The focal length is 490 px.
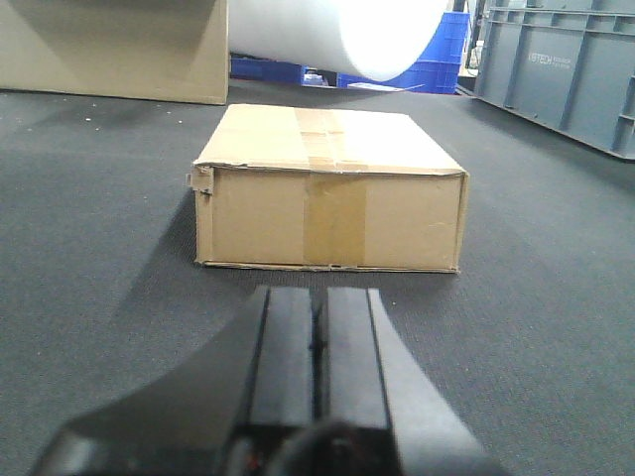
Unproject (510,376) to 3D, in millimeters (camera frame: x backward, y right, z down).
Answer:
(-316, 130, 104)

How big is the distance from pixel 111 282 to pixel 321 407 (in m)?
0.338

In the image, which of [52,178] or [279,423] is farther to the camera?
[52,178]

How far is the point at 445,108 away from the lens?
114.7 cm

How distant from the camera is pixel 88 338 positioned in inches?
12.44

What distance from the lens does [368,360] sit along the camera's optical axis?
0.282 feet

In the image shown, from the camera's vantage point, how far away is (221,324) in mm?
320

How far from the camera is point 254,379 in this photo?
79 millimetres

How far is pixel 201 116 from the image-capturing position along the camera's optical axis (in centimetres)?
89.3

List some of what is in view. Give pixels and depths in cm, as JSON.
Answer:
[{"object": "cardboard box", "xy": [329, 189], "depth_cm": 39.9}]

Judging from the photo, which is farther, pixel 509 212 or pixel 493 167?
pixel 493 167

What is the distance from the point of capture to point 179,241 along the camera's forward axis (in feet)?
1.472

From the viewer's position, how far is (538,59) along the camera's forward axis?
102.8 cm

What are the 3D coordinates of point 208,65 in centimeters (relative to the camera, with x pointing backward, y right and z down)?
(-97.5, -19.3, -29.3)

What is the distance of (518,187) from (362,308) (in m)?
0.637

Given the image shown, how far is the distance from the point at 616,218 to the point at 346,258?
0.376 m

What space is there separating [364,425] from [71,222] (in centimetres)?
45.7

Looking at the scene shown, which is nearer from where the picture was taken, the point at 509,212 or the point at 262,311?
the point at 262,311
